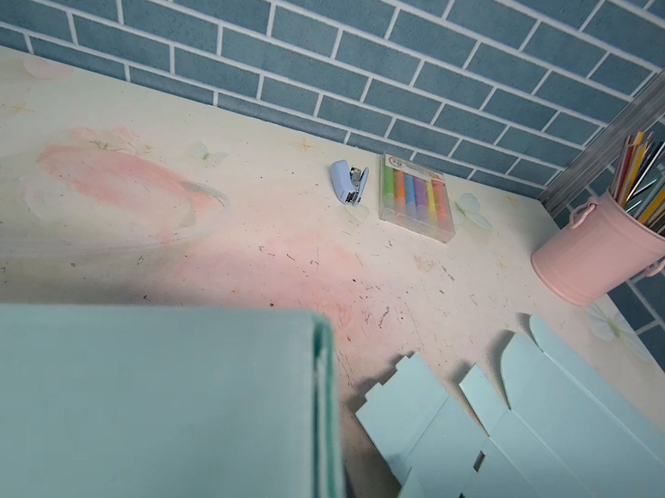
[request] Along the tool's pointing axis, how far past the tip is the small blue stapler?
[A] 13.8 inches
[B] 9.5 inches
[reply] [A] 13.8 inches
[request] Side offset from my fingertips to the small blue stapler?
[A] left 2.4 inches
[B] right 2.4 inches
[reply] [B] right 2.4 inches
